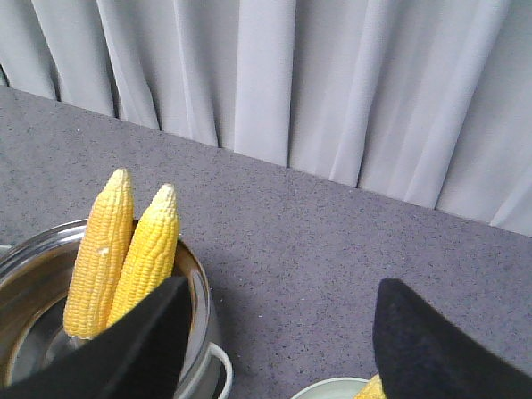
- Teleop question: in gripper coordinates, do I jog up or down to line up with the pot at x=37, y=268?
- Down
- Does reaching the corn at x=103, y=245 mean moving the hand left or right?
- Left
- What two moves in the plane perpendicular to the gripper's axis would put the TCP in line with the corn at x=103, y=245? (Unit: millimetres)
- Left by 177 millimetres, then down by 130 millimetres
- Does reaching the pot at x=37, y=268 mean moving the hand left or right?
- Left
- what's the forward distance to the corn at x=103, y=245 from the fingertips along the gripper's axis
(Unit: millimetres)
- 297 millimetres
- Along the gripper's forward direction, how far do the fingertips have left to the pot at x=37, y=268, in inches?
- 12.4 inches
